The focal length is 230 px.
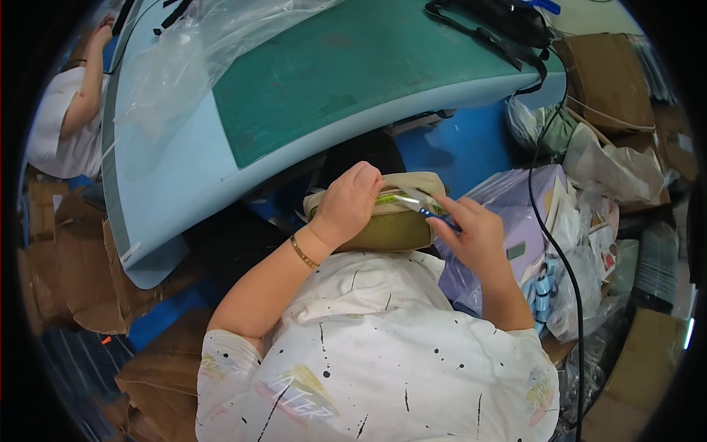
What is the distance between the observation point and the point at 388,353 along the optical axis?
20.7 cm

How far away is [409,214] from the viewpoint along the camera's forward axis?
12.79 inches

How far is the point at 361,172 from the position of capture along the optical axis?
27.5cm

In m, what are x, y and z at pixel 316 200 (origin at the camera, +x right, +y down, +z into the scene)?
(-0.069, -0.047, 0.338)

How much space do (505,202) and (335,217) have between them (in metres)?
0.78

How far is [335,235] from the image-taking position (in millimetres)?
285

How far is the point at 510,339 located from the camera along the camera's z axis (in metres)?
0.24

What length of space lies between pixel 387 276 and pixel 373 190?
14.0 cm

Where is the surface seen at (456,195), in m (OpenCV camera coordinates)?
(0.487, -0.184, 1.079)

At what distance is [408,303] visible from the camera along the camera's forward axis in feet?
0.92

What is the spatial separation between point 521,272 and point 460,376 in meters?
0.63

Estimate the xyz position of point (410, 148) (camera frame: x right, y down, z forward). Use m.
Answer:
(0.240, -0.406, 1.043)

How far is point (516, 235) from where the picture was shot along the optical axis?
0.60 metres

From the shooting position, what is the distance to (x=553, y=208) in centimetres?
65.0

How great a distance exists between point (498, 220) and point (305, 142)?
31.5 cm

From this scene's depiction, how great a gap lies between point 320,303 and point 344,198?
0.16 metres

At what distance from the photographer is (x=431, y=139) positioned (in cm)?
104.1

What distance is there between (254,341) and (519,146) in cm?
142.9
